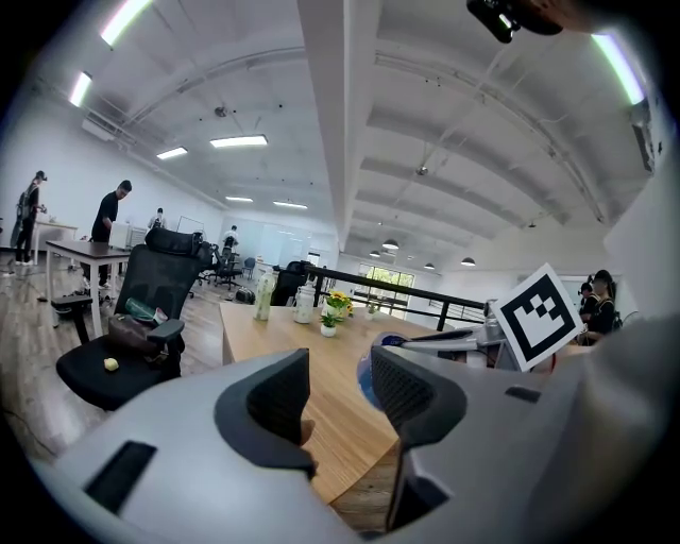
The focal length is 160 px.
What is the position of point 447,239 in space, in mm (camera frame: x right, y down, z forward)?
(4128, -1255, 5450)

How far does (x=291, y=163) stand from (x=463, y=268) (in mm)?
6818

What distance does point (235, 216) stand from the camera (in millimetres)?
4995

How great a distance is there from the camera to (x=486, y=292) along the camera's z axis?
4.517 metres

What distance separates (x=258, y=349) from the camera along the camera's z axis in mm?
406

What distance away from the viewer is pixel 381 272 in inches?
228.89

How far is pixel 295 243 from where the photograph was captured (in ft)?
17.419

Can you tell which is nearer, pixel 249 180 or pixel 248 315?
pixel 248 315

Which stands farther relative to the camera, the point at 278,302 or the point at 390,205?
the point at 390,205

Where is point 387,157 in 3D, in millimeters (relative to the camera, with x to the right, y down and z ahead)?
(1007, -2465, 2957)

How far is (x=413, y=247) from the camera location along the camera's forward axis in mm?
5787

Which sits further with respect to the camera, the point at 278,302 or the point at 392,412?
the point at 278,302

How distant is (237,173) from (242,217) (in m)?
1.505

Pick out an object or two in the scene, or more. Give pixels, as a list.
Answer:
- tape [366,375]

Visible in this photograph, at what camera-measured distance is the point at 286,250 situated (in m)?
5.211

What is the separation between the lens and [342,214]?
3.008 meters

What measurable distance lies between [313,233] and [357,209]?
1.729 metres

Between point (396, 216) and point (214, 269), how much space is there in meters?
5.546
